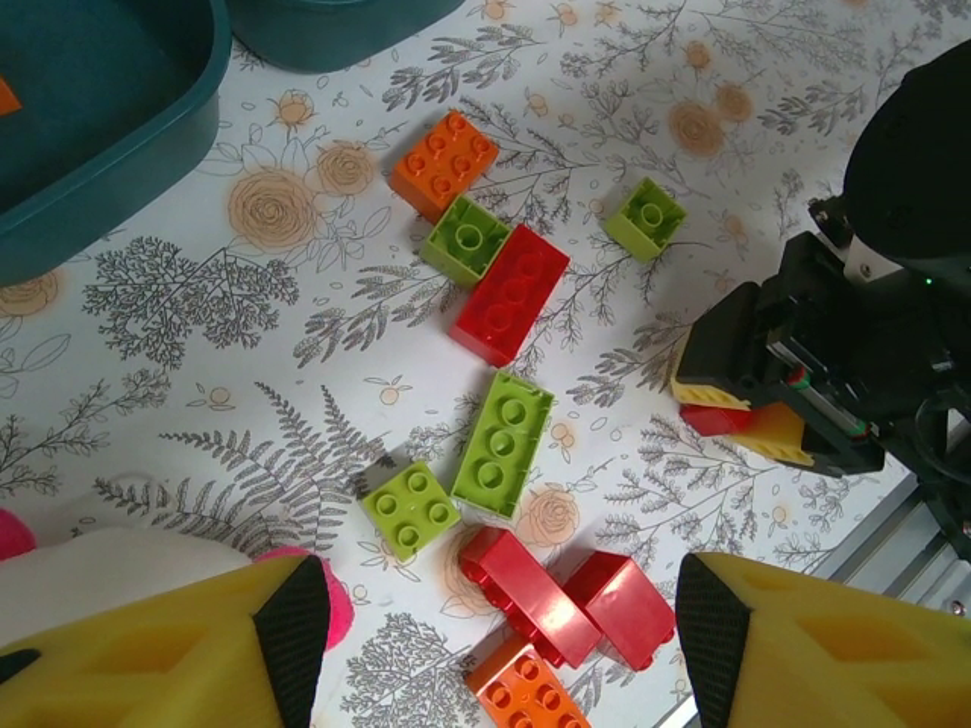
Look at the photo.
Q1. If you read the image row by row starting at the top edge, which of the red block at (504, 307) or the orange lego at (443, 166) comes up first?
A1. the orange lego

Q2. Would the right arm have the shorter reach to the teal bin at (311, 37), if arms stood at the photo's left and right edges?
A2. no

